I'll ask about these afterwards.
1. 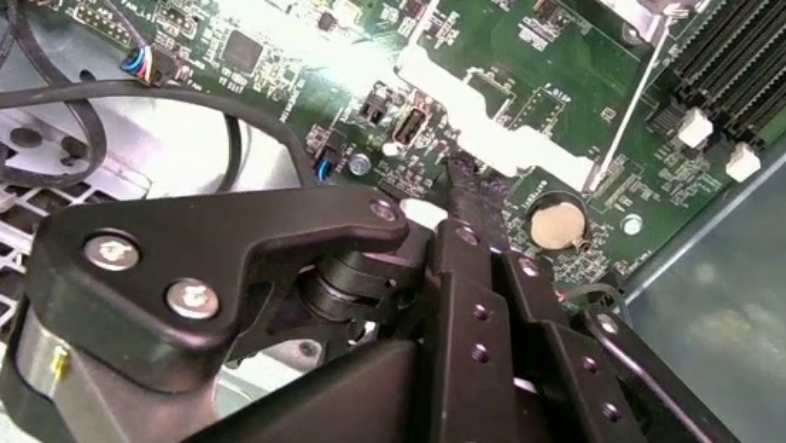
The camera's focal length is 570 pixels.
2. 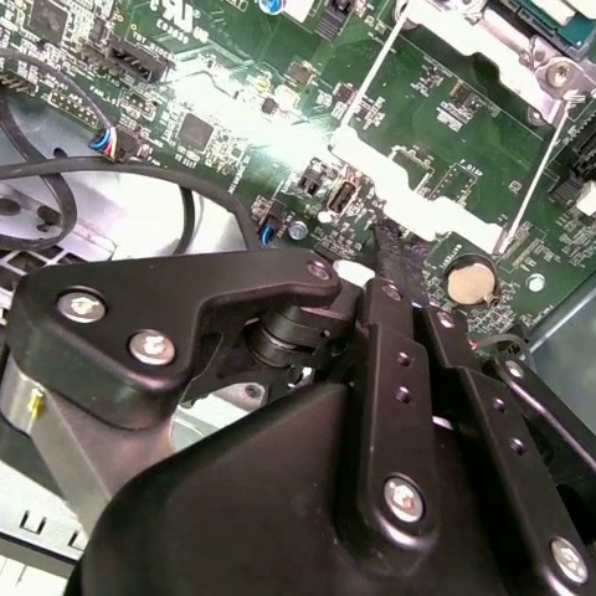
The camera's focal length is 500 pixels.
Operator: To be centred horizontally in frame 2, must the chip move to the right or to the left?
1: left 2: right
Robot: 2
